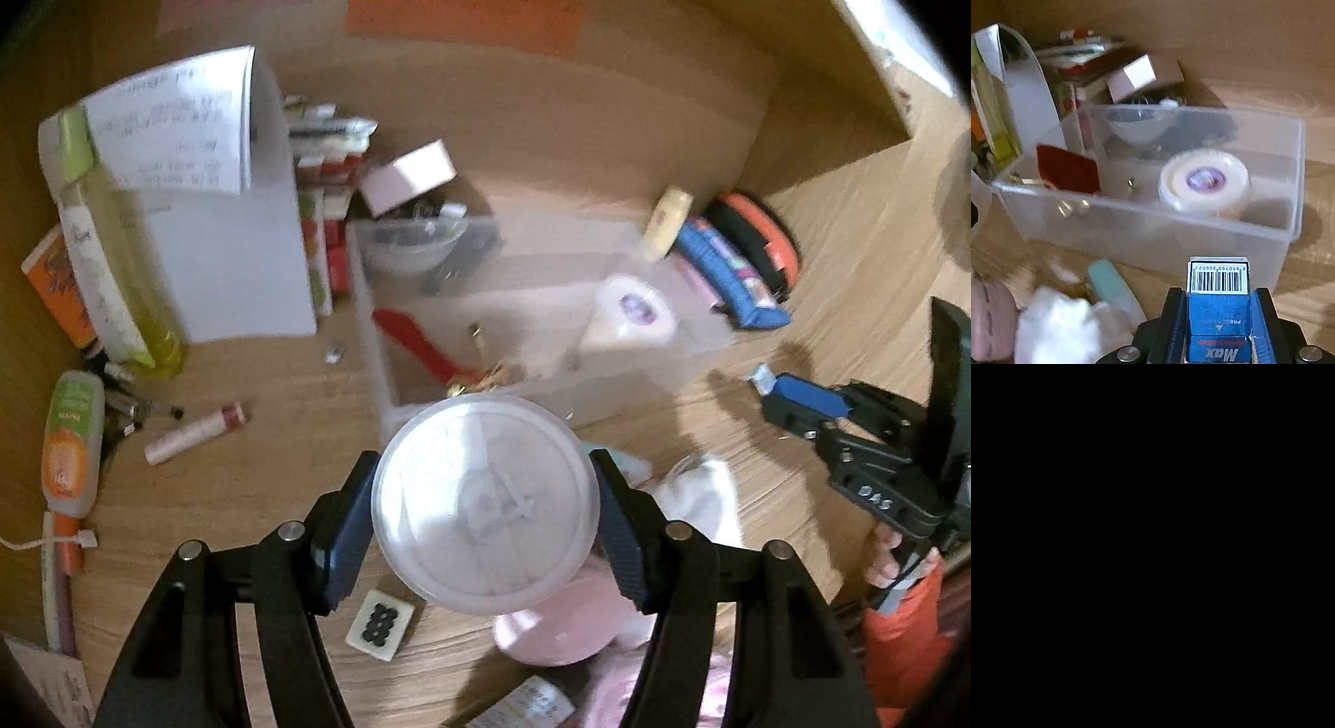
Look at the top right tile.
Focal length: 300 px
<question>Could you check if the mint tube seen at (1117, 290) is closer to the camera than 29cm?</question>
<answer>Yes</answer>
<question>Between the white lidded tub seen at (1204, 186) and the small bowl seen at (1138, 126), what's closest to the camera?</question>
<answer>The white lidded tub</answer>
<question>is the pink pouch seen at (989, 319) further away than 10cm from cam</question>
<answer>Yes</answer>
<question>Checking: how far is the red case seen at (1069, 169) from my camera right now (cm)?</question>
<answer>29.8cm</answer>
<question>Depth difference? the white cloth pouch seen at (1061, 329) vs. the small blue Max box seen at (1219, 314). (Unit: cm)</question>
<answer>2.4cm</answer>
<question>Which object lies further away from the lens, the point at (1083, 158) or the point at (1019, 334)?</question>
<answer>The point at (1083, 158)</answer>
